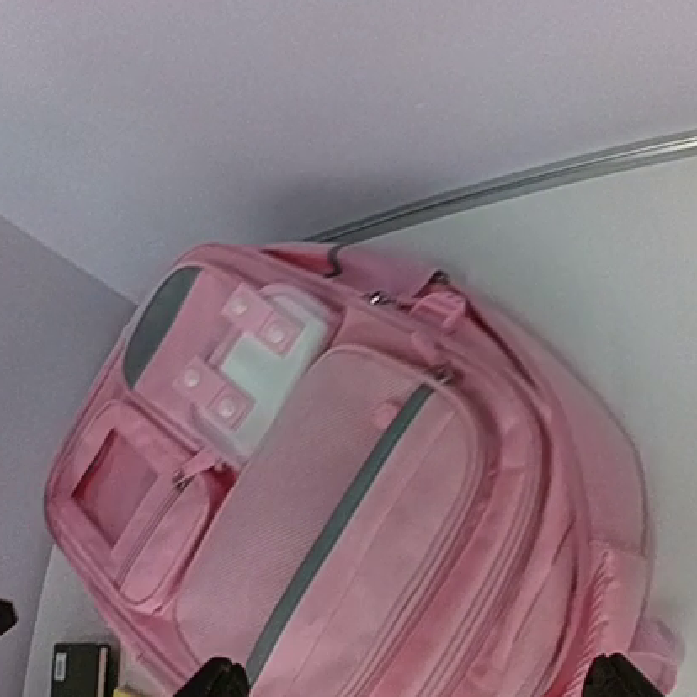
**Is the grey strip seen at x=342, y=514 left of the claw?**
Yes

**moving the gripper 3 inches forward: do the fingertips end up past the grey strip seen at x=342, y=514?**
No

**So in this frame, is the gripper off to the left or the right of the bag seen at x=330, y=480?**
right

